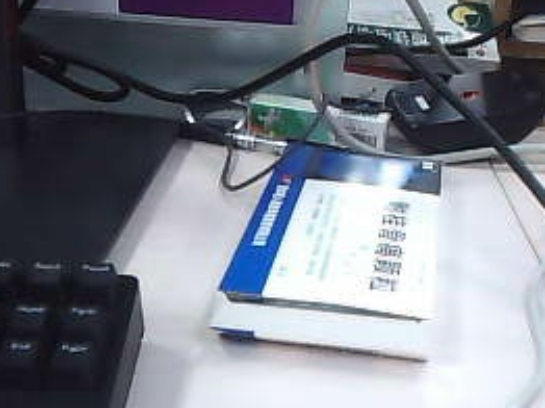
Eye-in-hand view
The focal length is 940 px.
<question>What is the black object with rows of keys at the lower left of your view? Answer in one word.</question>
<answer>Keyboard</answer>
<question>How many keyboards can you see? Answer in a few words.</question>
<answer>Just one</answer>
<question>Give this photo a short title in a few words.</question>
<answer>Cluttered desk with cables</answer>
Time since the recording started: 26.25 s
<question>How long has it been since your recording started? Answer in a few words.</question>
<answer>26.25 seconds</answer>
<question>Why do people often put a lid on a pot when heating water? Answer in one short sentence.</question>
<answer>A lid keeps the heat in, so the water boils faster.</answer>
<question>How much distance separates the camera from the point at (483,302)?</question>
<answer>approximately 45.2 cm</answer>
